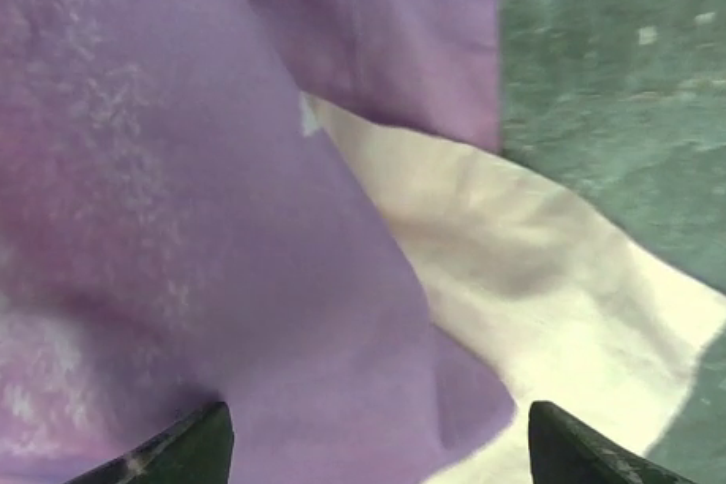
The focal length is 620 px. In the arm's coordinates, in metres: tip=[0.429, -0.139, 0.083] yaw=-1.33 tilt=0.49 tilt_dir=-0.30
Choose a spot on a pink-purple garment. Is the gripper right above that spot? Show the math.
Pink-purple garment: at (89, 280)
Where the gripper would land: (323, 299)
Gap right in the picture ≈ -0.061 m
Gap up in the picture ≈ 0.034 m
Picture right, in the arm's axes = (cos(yaw), sin(yaw)) = (cos(-1.33), sin(-1.33)) = (0.238, -0.971)
Picture up, in the arm's axes = (-sin(yaw), cos(yaw)) = (0.971, 0.238)
Move = gap right × picture right + gap up × picture up = -0.061 × (0.238, -0.971) + 0.034 × (0.971, 0.238) = (0.018, 0.067) m
New position = tip + move = (0.429, -0.139) + (0.018, 0.067) = (0.447, -0.072) m
Length of the move = √(0.018² + 0.067²) = 0.069 m
Lined up (within 0.02 m)? 0.069 ≥ 0.02, so no
